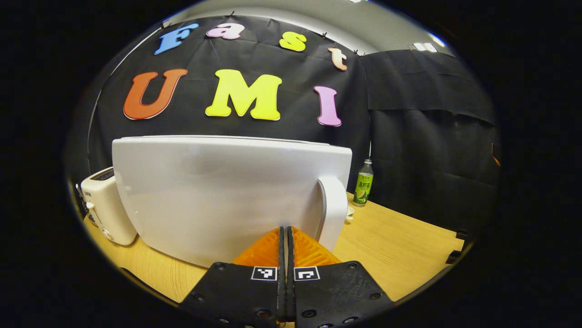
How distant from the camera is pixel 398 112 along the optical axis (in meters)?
0.705

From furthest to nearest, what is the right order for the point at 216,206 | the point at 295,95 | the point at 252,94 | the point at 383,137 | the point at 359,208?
the point at 383,137 > the point at 295,95 > the point at 252,94 > the point at 359,208 > the point at 216,206

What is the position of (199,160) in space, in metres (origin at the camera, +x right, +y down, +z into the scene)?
(-0.074, -0.005, 0.104)

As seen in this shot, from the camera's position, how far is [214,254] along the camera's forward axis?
126 mm

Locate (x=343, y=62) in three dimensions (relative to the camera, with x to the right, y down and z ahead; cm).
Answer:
(40.9, -88.1, 76.1)

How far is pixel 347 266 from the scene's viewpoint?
0.199 feet

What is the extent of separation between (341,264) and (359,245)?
28.4 cm

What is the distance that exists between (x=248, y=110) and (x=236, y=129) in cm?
11.1

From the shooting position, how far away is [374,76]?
773mm

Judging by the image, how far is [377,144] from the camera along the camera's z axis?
2.812 ft

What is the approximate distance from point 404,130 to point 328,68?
0.673 metres

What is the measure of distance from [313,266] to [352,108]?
97.1cm

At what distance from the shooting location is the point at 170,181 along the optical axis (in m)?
0.100

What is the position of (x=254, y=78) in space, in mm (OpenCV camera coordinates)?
(-159, -464, 552)

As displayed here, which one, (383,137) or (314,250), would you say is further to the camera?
(383,137)

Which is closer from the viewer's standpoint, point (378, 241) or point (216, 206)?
point (216, 206)

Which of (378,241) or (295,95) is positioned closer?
(378,241)

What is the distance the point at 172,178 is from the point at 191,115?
0.517 meters

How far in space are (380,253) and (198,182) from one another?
36.9 centimetres

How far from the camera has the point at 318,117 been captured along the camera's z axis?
0.713m

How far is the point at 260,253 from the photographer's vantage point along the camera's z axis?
8.8cm

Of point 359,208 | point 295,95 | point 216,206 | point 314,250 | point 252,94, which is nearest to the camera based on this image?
point 314,250

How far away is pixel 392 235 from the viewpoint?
284 mm
